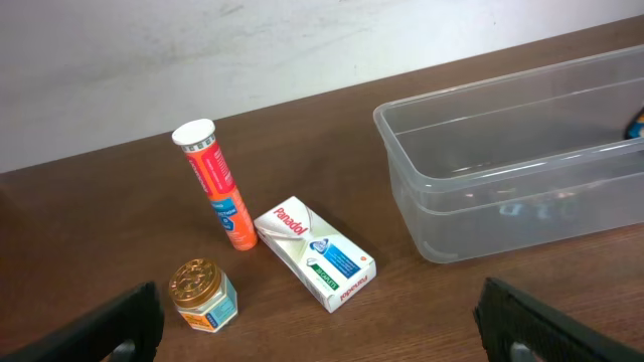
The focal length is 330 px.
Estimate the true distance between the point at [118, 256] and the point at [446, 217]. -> Roughly 13.5 inches.
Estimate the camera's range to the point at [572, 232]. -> Roughly 10.5 inches.
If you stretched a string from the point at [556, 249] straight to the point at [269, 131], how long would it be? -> Roughly 15.9 inches.
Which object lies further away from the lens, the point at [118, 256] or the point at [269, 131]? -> The point at [269, 131].
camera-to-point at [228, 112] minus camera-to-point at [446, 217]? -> Roughly 15.3 inches.
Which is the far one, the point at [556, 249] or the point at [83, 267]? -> The point at [83, 267].
